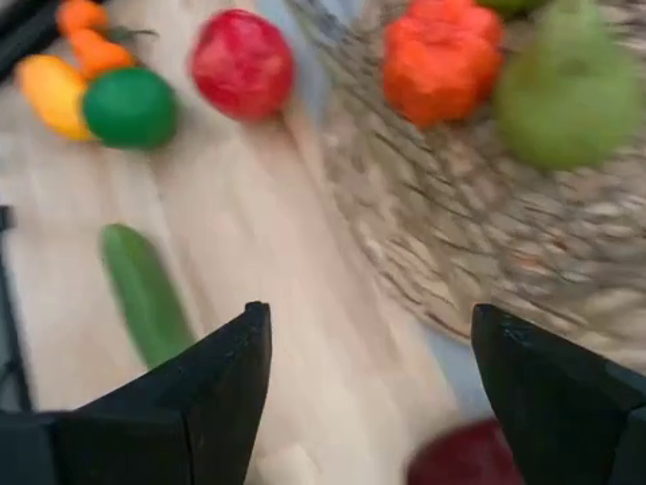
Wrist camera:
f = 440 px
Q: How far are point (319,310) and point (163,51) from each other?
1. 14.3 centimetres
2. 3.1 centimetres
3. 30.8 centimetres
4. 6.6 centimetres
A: 3.
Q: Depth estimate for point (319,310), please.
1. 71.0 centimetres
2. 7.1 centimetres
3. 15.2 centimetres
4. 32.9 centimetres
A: 4.
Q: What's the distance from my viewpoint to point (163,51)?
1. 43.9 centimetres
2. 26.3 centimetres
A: 1.
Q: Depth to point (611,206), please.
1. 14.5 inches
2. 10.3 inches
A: 2.
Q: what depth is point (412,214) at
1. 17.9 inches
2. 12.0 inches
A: 2.
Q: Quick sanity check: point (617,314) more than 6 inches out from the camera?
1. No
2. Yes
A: 2.
